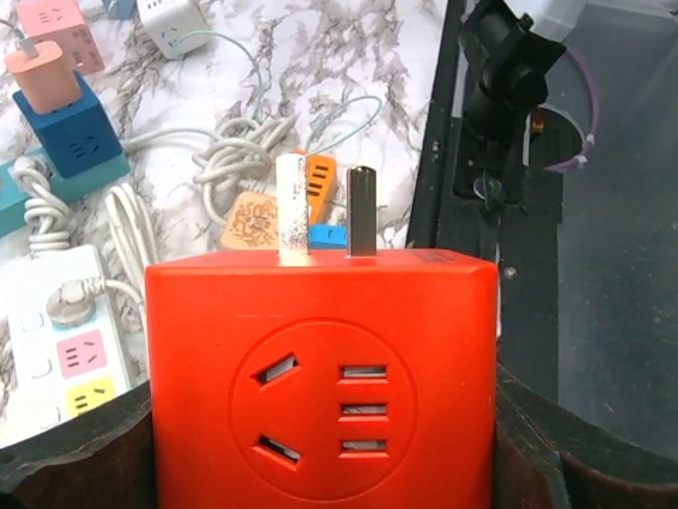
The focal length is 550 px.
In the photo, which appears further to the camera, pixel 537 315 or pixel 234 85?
pixel 234 85

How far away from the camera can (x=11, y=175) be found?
1.724ft

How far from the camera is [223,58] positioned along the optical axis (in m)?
0.66

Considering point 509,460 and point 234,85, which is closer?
point 509,460

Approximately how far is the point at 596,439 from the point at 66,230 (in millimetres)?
543

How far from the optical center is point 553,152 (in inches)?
23.84

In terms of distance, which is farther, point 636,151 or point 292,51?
point 292,51

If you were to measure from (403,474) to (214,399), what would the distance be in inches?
1.35

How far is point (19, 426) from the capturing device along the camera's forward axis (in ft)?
1.43

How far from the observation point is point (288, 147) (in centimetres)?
59.6

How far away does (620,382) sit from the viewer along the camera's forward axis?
0.47 metres

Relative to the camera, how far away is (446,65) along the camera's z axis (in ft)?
2.21

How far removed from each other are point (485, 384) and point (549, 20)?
18.11 inches

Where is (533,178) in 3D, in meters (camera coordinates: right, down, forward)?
(0.208, -0.081, 0.585)

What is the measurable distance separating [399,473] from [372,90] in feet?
1.96

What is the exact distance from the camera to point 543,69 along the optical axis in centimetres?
50.2

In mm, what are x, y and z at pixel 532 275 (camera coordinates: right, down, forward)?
(186, 20, 522)

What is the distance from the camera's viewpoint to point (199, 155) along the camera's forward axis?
19.99 inches

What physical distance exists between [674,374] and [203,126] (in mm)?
526

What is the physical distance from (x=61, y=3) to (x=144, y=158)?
0.19 m

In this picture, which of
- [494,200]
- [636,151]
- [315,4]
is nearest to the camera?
[494,200]

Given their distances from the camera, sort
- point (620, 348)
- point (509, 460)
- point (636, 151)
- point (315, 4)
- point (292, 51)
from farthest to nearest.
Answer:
point (315, 4), point (292, 51), point (636, 151), point (620, 348), point (509, 460)

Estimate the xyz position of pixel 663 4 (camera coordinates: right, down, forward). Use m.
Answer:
(0.438, -0.337, 0.741)
